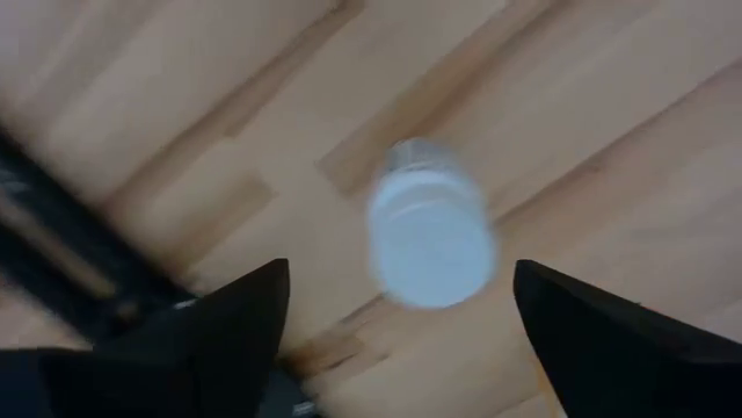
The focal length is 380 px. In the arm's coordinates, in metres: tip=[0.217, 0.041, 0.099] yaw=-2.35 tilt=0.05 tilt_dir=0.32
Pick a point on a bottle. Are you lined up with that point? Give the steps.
Bottle: at (431, 224)
Going straight down, the gripper lands at: (405, 245)
Error right in the picture ~ 0.009 m
Error up in the picture ~ 0.008 m
Picture right, in the arm's axes = (cos(yaw), sin(yaw)) = (cos(-2.35), sin(-2.35)) = (-0.703, -0.711)
Picture up, in the arm's axes = (-sin(yaw), cos(yaw)) = (0.711, -0.703)
Move = error right * picture right + error up * picture up = 0.009 * (-0.703, -0.711) + 0.008 * (0.711, -0.703) = (-0.001, -0.012) m
Target = tip + move = (0.217, 0.041) + (-0.001, -0.012) = (0.216, 0.029) m
Length of the move = sqrt((-0.001)**2 + (-0.012)**2) = 0.012 m
Lined up (within 0.02 m)? 0.012 < 0.02, so yes
